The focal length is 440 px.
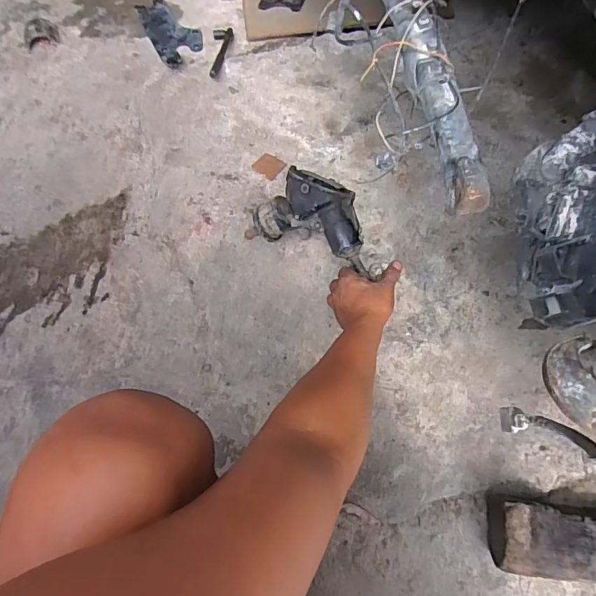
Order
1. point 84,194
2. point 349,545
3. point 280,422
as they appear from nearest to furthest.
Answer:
point 280,422, point 349,545, point 84,194

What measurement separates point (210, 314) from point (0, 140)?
0.644 metres

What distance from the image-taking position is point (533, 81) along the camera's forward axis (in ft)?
3.199

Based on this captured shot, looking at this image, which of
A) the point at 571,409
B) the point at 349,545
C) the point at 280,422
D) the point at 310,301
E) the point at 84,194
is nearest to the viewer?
the point at 571,409

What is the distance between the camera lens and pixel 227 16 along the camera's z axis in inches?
44.22

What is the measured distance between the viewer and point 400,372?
0.692m

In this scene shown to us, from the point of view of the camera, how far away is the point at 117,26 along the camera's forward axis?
43.71 inches

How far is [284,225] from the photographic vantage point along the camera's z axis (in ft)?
2.377

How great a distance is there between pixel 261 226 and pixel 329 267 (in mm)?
137

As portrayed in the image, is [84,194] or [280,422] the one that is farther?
[84,194]

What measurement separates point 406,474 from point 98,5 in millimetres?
1334

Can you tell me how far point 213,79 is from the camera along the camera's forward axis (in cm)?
95.9

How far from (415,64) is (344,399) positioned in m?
0.396

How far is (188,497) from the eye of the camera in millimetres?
255

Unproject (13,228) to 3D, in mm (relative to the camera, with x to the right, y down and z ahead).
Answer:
(-546, -134, 844)

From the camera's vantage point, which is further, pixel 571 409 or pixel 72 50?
pixel 72 50

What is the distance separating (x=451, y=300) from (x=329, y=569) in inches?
17.71

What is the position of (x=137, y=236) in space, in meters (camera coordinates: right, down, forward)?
(-0.303, -0.116, 0.831)

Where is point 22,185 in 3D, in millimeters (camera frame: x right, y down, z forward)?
(-555, -228, 888)

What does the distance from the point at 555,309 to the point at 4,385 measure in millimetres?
776

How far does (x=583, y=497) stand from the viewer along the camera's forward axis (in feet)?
2.076

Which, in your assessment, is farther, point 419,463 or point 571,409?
point 419,463

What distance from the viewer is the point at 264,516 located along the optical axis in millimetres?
233
